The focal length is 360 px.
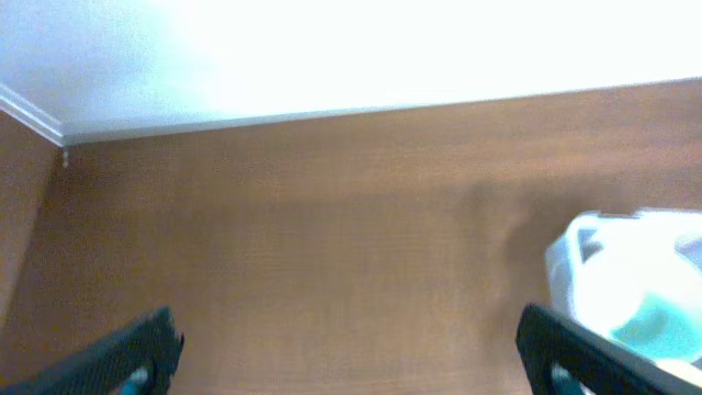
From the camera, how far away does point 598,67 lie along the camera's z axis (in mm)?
520

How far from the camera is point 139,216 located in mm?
548

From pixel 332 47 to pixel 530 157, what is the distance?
1.061ft

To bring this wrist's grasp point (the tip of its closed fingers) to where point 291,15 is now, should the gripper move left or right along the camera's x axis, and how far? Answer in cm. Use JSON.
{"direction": "left", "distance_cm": 7.5}

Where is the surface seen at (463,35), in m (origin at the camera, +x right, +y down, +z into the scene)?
(0.145, -0.214, 0.466)

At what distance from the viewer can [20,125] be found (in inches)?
22.00

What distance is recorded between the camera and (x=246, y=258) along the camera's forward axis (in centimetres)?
50.4

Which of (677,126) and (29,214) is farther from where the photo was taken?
(29,214)

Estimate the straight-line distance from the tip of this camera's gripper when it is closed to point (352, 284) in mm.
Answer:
389

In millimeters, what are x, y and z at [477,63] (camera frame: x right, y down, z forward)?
(179, -194, 508)

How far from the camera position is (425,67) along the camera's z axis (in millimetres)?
512

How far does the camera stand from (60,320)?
496 mm

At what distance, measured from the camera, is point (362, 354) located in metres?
0.44

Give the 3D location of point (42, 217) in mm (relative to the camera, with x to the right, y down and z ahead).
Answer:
(-499, 31, 565)

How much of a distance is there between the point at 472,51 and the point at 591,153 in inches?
9.06

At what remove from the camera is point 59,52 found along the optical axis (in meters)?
0.47

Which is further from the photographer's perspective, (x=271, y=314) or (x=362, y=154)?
(x=362, y=154)

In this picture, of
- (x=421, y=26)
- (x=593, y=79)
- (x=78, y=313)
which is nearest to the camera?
(x=421, y=26)

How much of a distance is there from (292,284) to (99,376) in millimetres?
427

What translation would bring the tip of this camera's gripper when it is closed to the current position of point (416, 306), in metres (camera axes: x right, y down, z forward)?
(0.082, 0.105, 0.361)

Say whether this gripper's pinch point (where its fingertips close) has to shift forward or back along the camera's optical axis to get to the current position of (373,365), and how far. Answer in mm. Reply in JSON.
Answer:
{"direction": "forward", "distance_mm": 338}

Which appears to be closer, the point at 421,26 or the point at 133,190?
the point at 421,26

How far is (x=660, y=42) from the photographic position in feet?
1.58

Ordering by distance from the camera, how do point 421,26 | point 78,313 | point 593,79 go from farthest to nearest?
1. point 593,79
2. point 78,313
3. point 421,26

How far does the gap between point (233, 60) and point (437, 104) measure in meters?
0.32

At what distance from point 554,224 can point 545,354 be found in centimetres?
45.6

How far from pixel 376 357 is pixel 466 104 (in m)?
0.40
